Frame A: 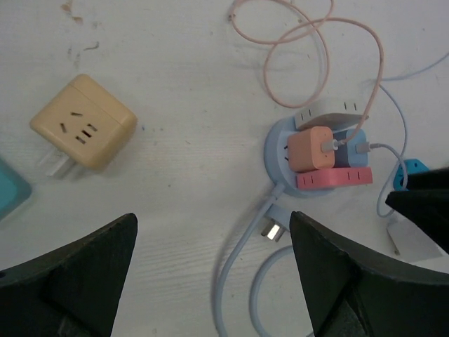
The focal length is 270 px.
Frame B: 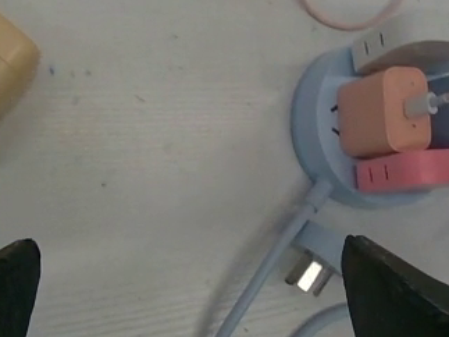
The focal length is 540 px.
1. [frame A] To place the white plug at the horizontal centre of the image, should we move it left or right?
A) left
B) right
A
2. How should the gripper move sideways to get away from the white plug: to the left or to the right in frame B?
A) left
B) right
A
